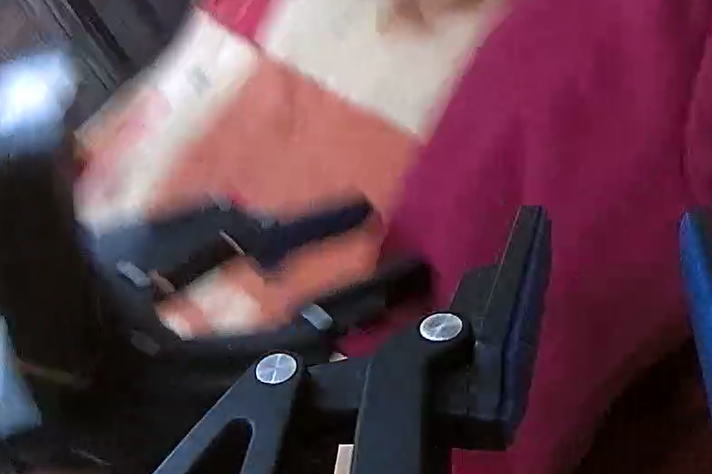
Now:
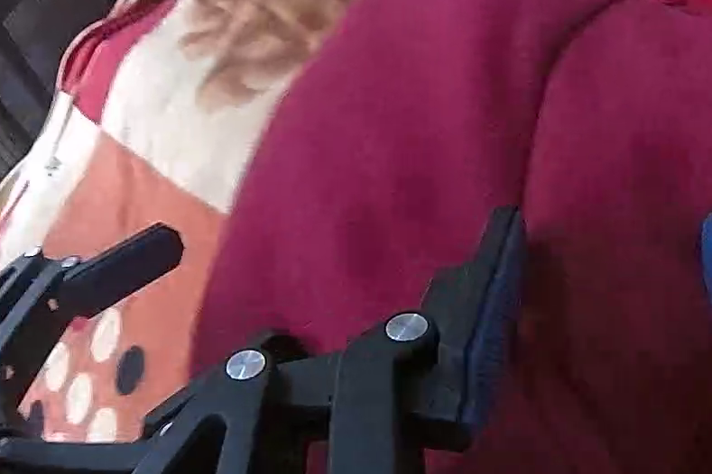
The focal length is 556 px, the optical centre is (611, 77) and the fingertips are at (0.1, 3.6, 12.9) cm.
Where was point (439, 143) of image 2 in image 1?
[621, 85]
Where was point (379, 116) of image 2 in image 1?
[568, 58]
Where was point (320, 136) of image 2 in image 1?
[512, 71]
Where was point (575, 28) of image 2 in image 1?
out of view
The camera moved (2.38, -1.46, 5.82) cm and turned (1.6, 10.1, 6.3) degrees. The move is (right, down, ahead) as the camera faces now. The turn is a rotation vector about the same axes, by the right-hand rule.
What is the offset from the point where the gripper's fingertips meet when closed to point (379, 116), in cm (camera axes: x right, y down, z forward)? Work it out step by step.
Match in image 1: (568, 58)
Lens distortion: too large to triangulate
Estimated depth ≈ 15.6 cm
Right of the camera ≈ -6.9 cm
Down from the camera ≈ 1.2 cm
Offset = (right, down, depth) - fingertips = (-6.9, 1.2, 15.6) - (0.1, 3.6, 12.9) = (-7.0, -2.4, 2.7) cm
Would closing now pinch that exact spot? no
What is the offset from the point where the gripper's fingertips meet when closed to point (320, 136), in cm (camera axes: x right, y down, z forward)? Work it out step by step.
Match in image 1: (512, 71)
Lens distortion: too large to triangulate
Estimated depth ≈ 15.7 cm
Right of the camera ≈ -9.1 cm
Down from the camera ≈ 1.9 cm
Offset = (right, down, depth) - fingertips = (-9.1, 1.9, 15.7) - (0.1, 3.6, 12.9) = (-9.2, -1.7, 2.8) cm
Would closing now pinch that exact spot? no
